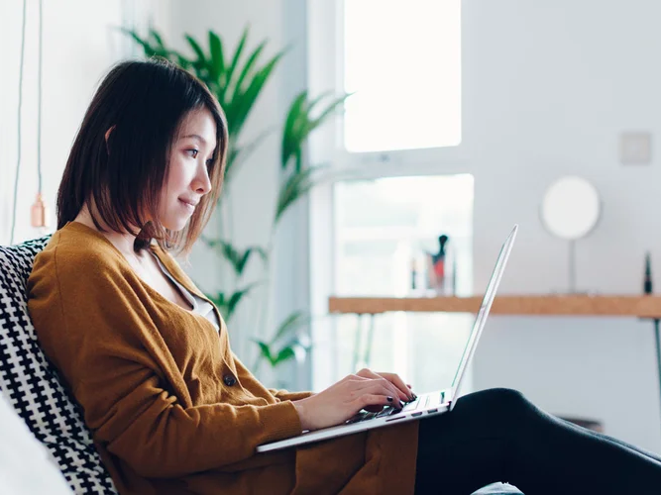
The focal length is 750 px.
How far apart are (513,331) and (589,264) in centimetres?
35

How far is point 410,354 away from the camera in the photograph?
2.92 m

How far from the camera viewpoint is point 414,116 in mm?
2922

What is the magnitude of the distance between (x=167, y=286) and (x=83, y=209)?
22 centimetres

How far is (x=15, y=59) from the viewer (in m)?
2.16

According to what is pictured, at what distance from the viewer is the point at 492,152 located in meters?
2.74

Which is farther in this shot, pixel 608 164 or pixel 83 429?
pixel 608 164

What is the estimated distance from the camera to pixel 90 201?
48.3 inches

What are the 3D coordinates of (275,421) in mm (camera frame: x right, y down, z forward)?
(-80, 254, 1096)

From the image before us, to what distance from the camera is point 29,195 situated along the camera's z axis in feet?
7.30

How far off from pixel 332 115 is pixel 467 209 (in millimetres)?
637

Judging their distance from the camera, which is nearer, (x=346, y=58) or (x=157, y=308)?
(x=157, y=308)

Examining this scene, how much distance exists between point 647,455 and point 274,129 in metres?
2.17

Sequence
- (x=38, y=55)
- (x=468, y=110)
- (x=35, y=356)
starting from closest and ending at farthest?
(x=35, y=356), (x=38, y=55), (x=468, y=110)

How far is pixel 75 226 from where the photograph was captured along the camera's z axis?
3.87ft

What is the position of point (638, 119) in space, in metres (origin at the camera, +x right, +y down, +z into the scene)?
(1.05, -0.44, 2.57)

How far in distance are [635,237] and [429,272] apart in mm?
701

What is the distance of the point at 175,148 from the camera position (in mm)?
1252

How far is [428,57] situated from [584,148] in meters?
0.70

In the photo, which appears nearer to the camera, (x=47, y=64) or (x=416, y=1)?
(x=47, y=64)

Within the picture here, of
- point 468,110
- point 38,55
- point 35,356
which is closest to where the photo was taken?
point 35,356

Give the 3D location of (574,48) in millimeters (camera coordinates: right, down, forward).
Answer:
(851, -698, 2643)

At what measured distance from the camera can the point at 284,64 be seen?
2.96 m
